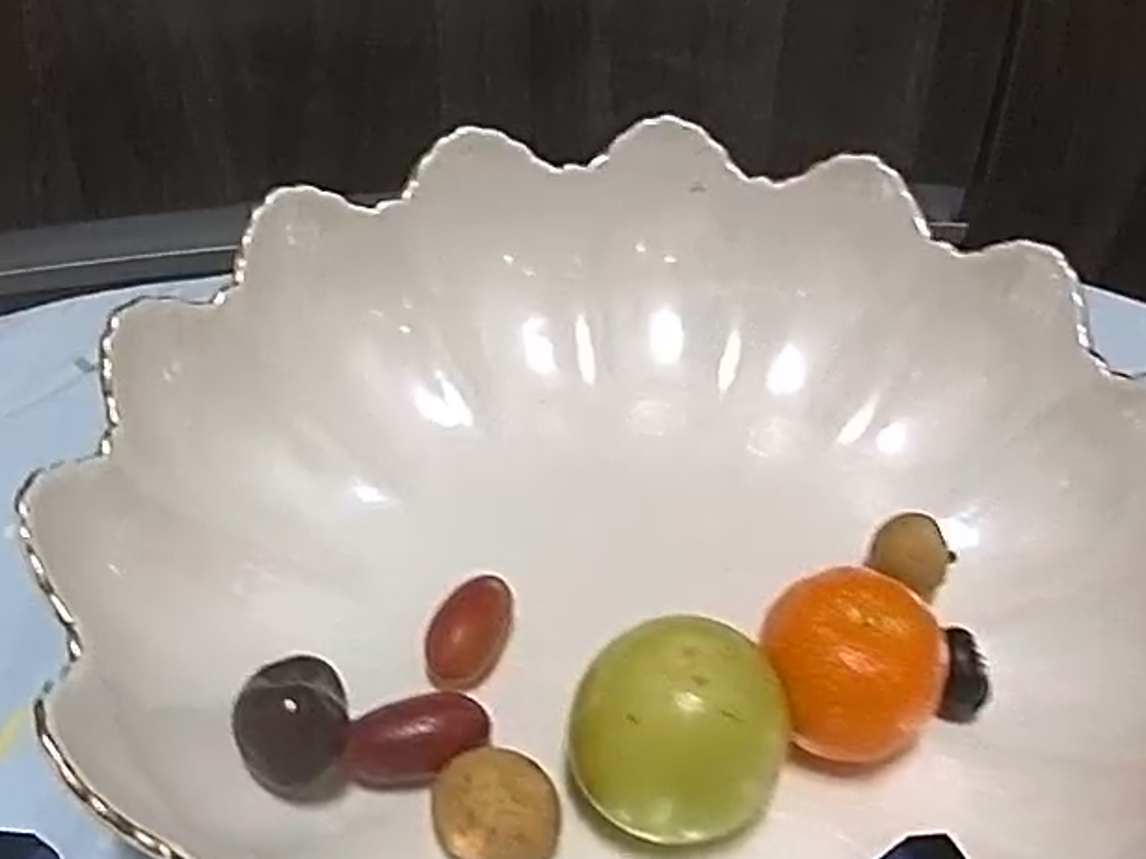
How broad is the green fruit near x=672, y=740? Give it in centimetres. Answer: ~4.6 cm
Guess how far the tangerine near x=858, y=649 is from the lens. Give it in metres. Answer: ~0.243 m
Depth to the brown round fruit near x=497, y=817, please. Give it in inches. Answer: ~9.2 in
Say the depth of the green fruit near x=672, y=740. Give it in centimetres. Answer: ~22.7 cm
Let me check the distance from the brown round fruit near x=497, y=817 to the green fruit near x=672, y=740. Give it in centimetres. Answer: ~4.0 cm
